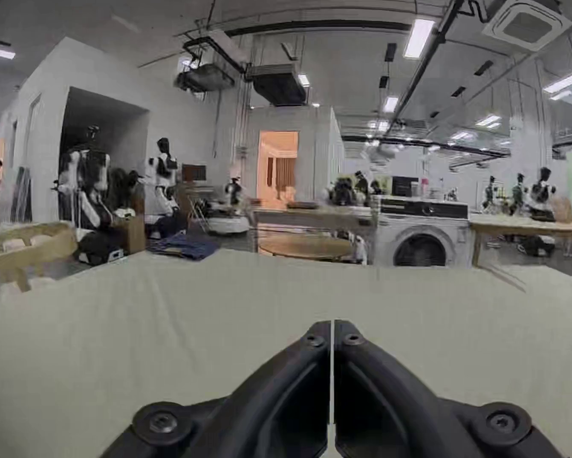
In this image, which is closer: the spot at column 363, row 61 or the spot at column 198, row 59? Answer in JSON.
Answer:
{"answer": "spot at column 198, row 59"}
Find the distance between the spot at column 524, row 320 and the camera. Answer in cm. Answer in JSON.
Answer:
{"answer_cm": 39}
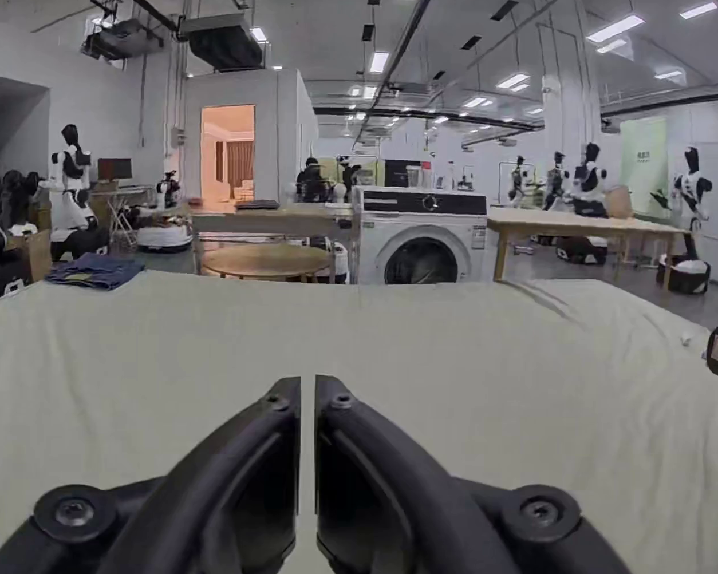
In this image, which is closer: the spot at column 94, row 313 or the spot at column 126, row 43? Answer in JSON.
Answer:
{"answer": "spot at column 94, row 313"}
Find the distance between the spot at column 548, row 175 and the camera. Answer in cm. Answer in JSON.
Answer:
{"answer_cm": 492}
